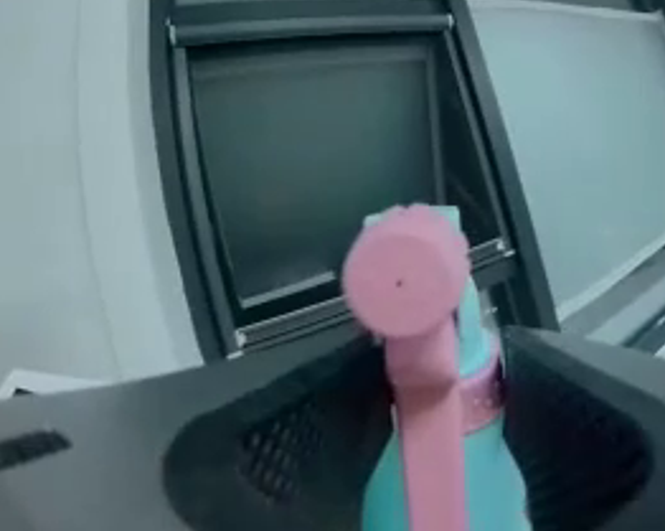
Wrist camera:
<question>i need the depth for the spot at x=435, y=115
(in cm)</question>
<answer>124.7cm or so.</answer>
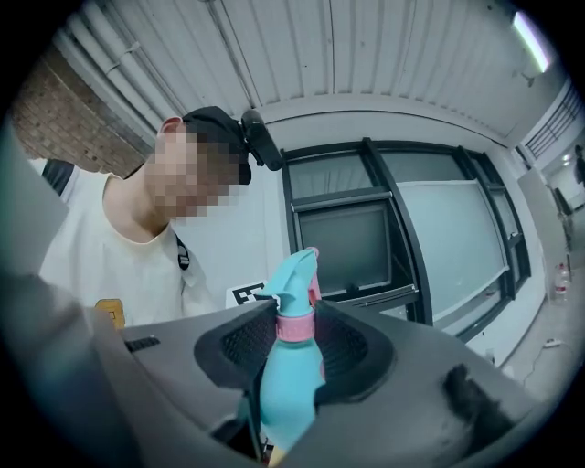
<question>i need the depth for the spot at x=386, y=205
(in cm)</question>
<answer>108.8cm or so.</answer>
